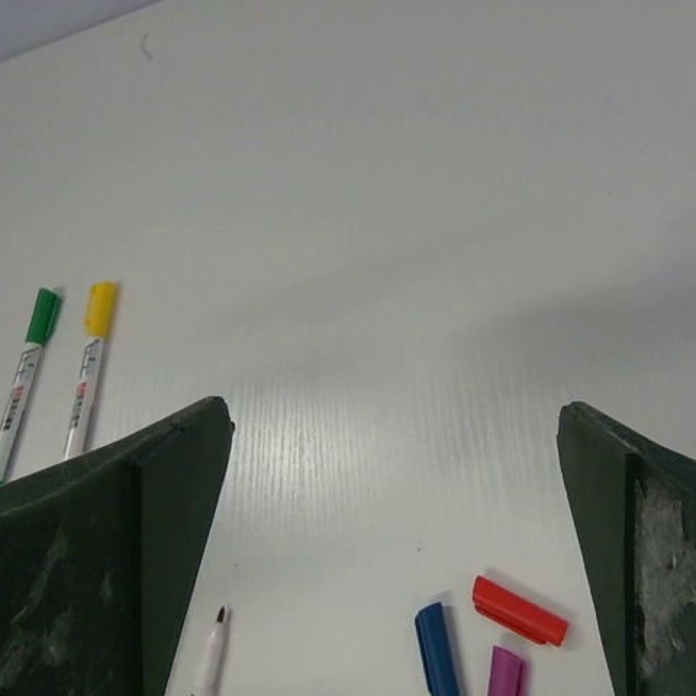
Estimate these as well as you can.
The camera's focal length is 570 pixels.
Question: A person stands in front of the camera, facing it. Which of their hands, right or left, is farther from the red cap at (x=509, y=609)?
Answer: Right.

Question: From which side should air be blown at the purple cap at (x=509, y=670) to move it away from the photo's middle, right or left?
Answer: Left.

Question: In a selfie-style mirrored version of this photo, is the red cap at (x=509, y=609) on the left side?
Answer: Yes.

